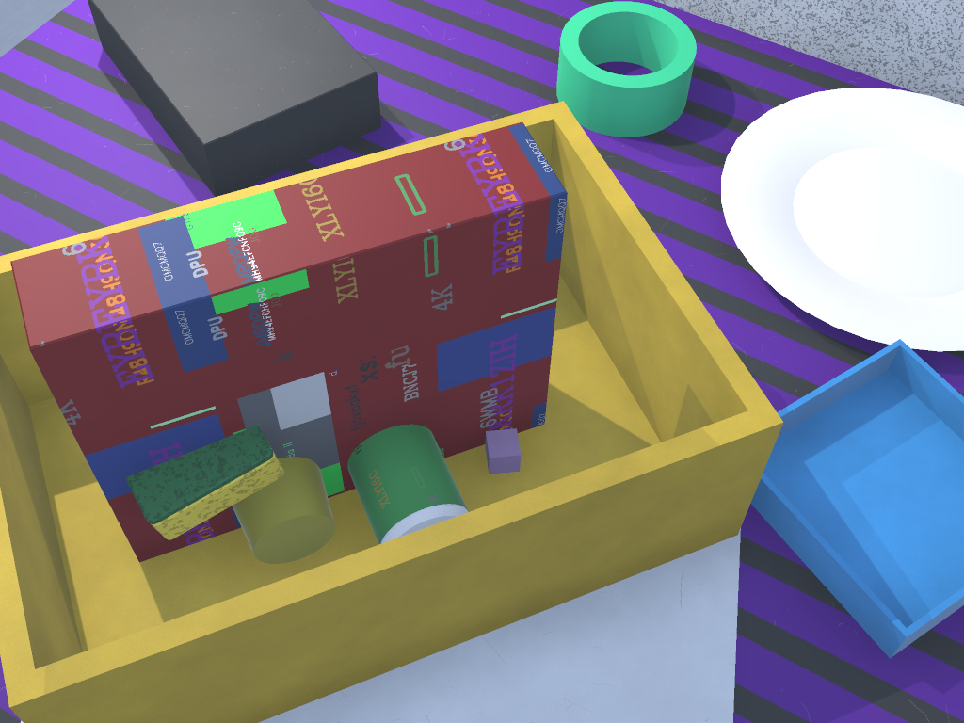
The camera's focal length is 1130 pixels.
> In this picture, how far from the camera is the tray at (875, 492)?
68 centimetres
> What is the Euclidean distance between the tray at (875, 492) and the box at (308, 318)?
36 centimetres
> Order the cube at (503, 451) and point (3, 602) by distance to the camera: which is closest?
point (3, 602)
> Could you figure out which of the box at (308, 318) and point (120, 107) is farther away?
point (120, 107)
> Point (258, 542) from the cube at (503, 451), distance?
15 centimetres
> Estimate how far point (152, 659) lies from point (912, 10) in the physical scene.
71 centimetres
> How far does the camera sit from point (152, 659)?
50 centimetres
> Which one is more distant from the lens: point (63, 329) or point (715, 89)?
point (715, 89)
